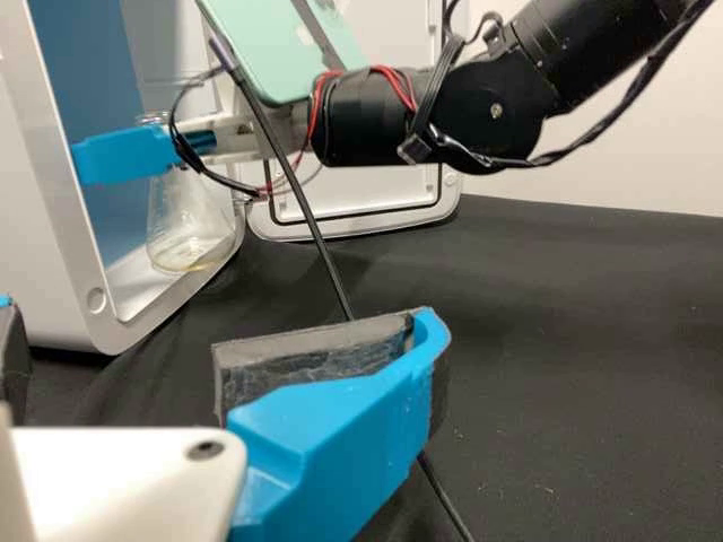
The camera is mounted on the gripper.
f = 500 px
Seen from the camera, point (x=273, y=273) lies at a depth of 0.53 m.
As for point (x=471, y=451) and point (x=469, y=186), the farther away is point (x=469, y=186).
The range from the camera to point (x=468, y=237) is 0.59 m.
